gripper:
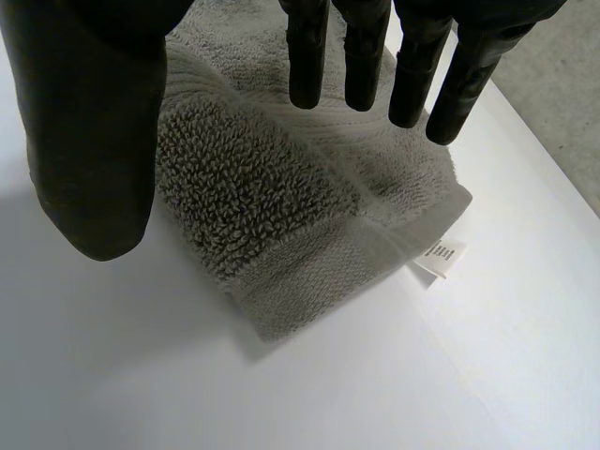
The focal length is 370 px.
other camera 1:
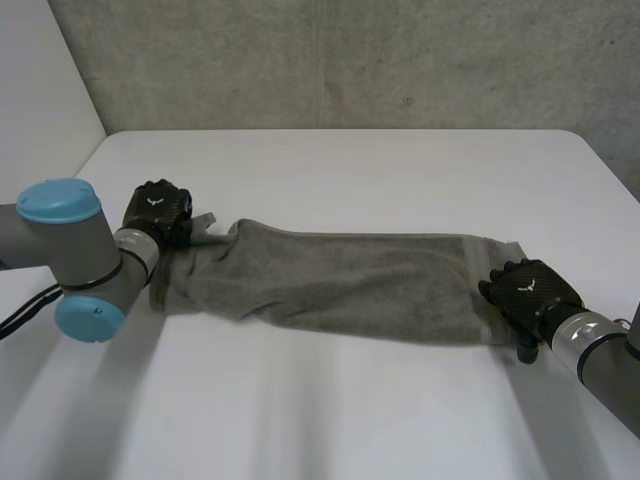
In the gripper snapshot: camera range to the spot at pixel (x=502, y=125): 49 cm.
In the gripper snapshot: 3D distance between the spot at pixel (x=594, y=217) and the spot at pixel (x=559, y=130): 14 cm.
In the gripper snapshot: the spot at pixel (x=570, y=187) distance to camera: 55 cm.
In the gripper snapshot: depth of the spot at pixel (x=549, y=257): 35 cm.
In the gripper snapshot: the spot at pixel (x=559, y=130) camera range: 57 cm.
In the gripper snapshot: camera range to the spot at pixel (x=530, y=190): 42 cm.
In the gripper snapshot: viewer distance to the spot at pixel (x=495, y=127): 47 cm.
